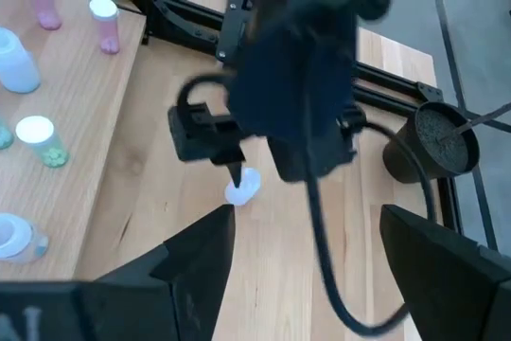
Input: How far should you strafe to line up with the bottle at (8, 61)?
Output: 271 millimetres left
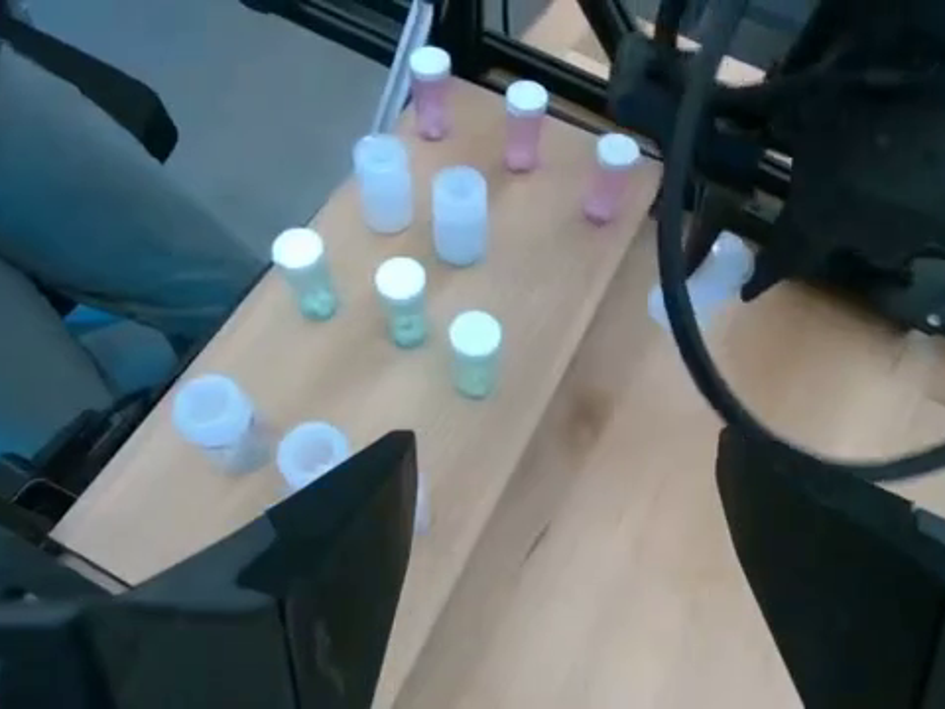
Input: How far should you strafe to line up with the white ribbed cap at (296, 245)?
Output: 139 millimetres left
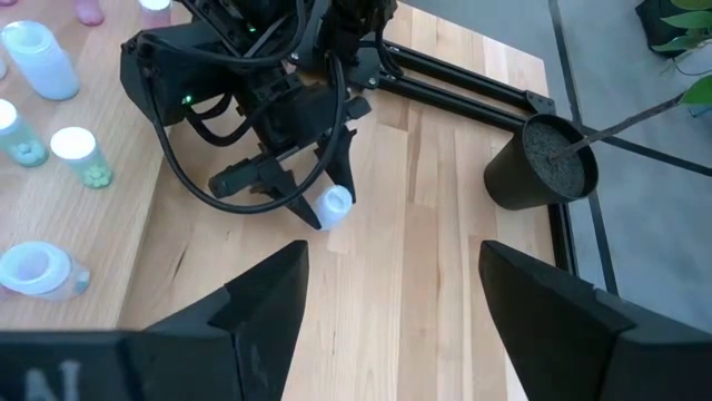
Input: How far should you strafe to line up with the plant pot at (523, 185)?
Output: 199 millimetres right
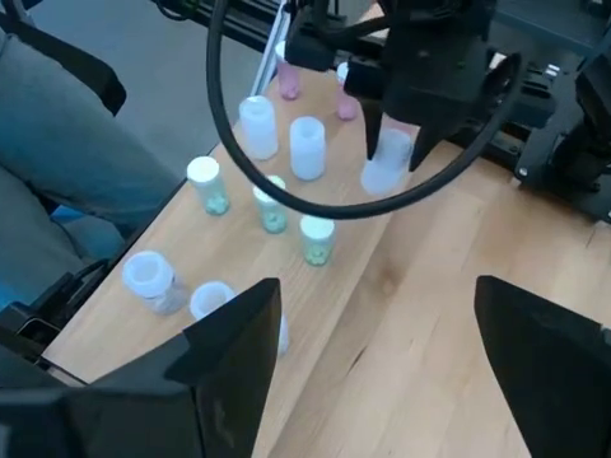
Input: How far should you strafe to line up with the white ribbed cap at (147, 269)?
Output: 169 millimetres left
